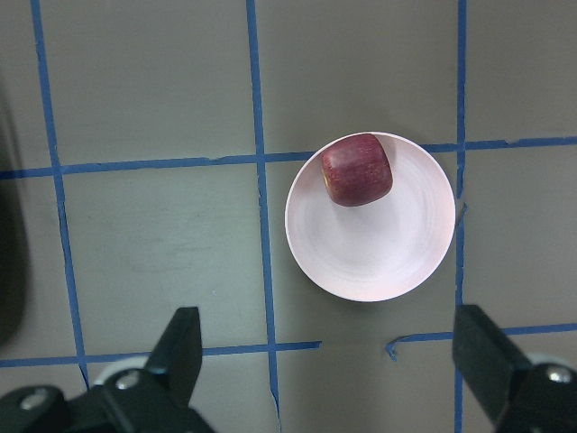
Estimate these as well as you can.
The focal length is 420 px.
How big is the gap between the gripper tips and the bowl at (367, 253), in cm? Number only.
36.2
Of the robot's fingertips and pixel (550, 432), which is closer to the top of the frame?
the robot's fingertips
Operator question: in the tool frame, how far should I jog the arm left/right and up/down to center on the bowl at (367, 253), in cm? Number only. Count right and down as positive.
(6.8, 8.0)
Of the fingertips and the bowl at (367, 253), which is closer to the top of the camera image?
the bowl at (367, 253)
